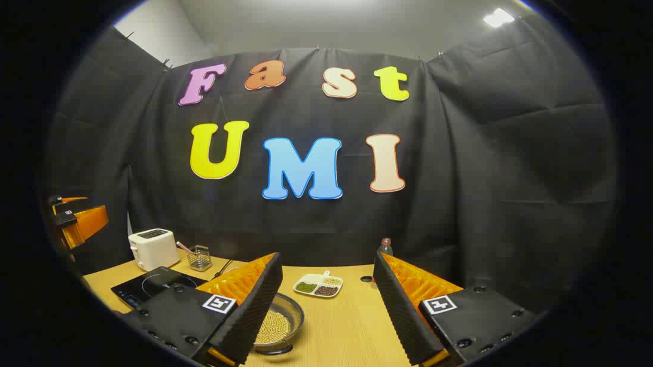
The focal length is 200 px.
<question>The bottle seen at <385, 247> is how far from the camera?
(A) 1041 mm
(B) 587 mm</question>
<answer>(B) 587 mm</answer>
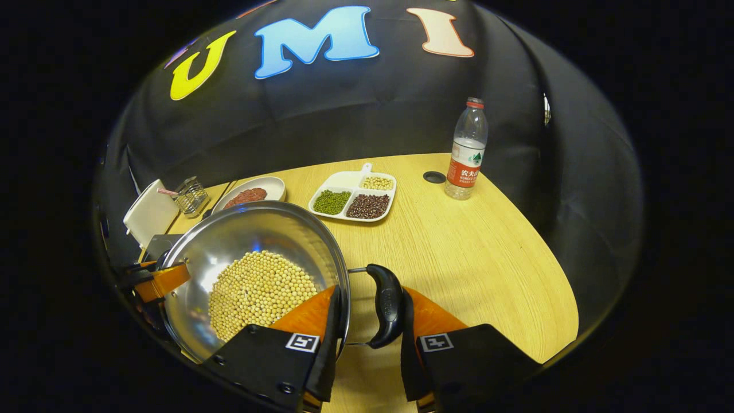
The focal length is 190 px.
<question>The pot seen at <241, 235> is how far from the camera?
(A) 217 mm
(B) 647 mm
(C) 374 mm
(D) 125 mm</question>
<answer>(A) 217 mm</answer>
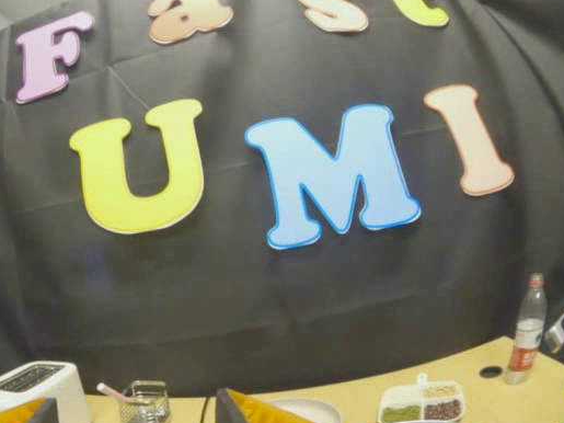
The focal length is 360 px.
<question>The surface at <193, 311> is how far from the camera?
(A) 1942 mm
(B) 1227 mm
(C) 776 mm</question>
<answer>(C) 776 mm</answer>
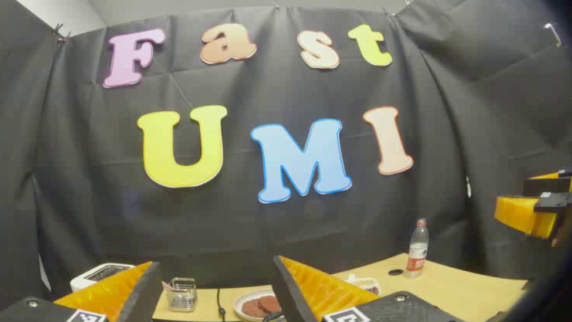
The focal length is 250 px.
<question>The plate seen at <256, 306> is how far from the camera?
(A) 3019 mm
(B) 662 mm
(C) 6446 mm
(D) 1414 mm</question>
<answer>(B) 662 mm</answer>
